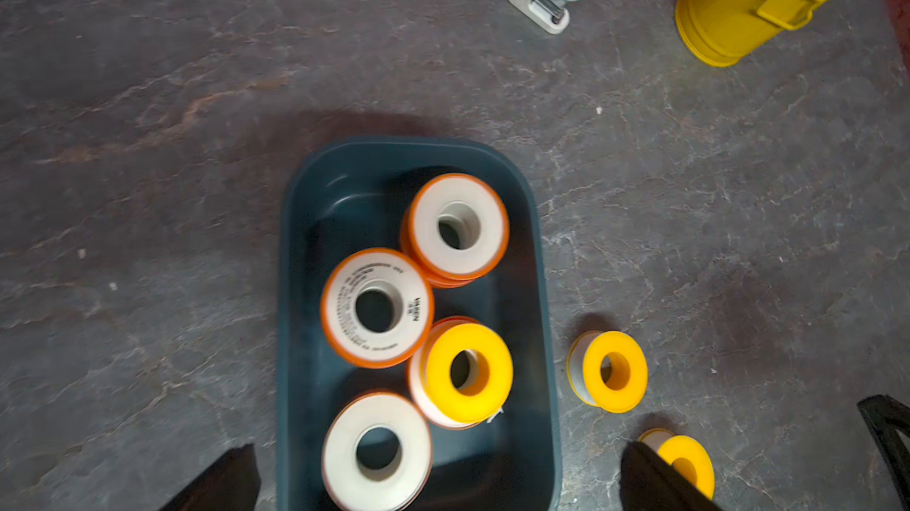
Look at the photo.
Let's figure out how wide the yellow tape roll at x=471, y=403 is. 59 mm
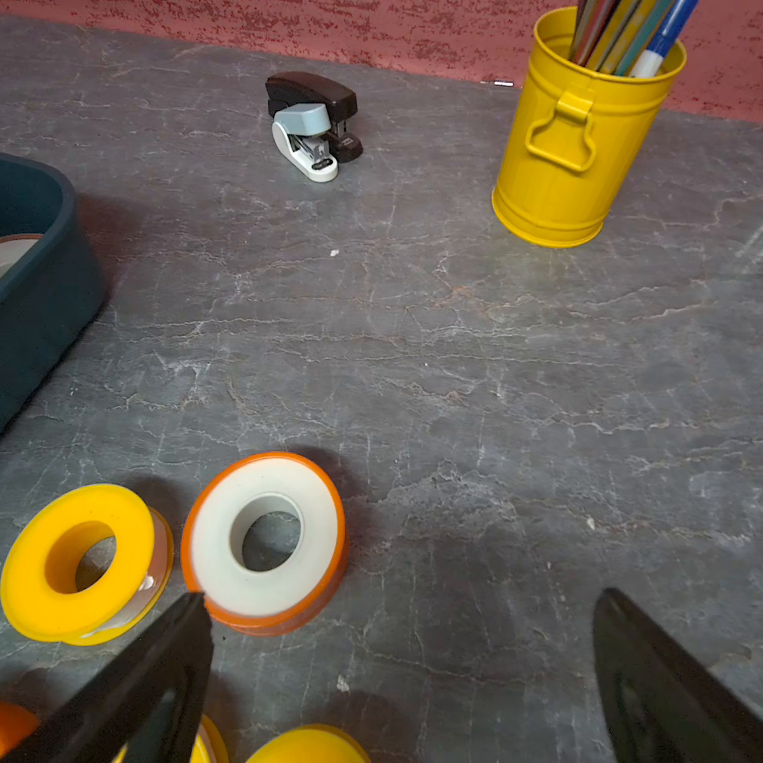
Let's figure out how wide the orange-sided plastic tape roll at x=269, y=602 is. 70 mm
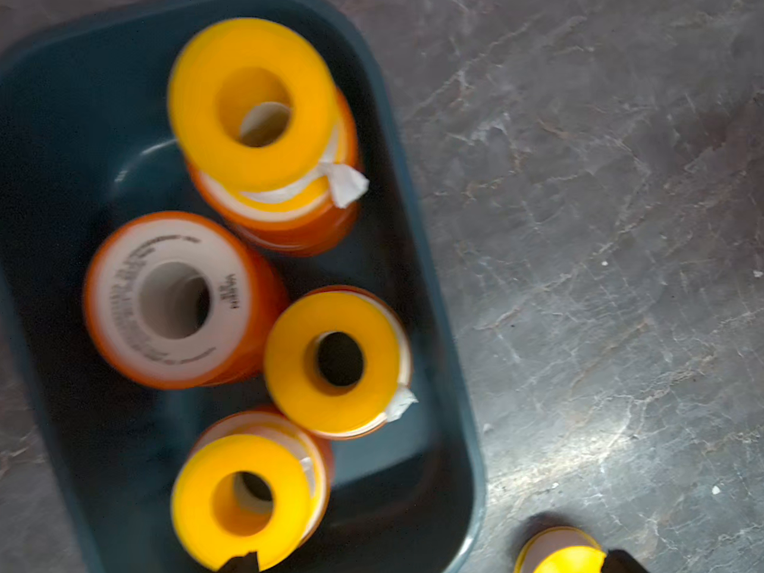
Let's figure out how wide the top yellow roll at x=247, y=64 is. 59 mm
